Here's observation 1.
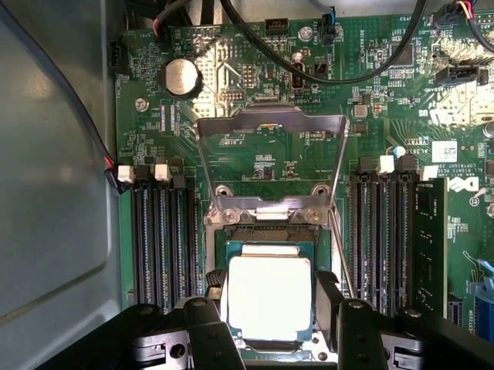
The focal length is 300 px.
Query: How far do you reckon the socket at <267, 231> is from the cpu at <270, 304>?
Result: 3.9 centimeters
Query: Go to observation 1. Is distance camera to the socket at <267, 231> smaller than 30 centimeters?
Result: Yes
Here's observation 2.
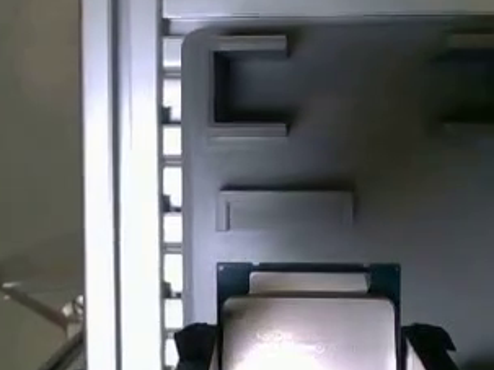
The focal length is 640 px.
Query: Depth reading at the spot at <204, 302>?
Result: 28.8 centimeters
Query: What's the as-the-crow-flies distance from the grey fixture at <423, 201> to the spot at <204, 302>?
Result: 10.6 centimeters
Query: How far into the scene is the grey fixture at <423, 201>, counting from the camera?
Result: 27.9 centimeters
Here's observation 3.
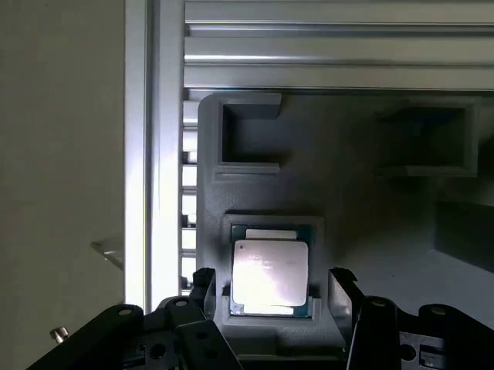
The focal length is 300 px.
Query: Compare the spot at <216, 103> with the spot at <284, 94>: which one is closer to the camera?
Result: The spot at <216, 103>
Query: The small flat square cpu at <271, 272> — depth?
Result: 16.9 centimeters
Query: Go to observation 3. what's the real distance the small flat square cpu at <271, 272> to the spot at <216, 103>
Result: 9.5 centimeters
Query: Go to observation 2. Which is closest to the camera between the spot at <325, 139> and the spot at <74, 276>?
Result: The spot at <325, 139>
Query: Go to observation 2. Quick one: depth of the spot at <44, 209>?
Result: 119.7 centimeters
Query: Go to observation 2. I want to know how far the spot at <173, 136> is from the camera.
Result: 29.2 centimeters
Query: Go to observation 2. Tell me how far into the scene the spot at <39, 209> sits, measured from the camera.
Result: 119.7 centimeters
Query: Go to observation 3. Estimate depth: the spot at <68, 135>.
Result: 108.0 centimeters
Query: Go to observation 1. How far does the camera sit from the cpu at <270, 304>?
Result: 14.2 centimeters
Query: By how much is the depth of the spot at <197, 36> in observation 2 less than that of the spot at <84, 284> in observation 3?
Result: 80.5 centimeters
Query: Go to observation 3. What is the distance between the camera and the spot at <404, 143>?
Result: 17.9 centimeters
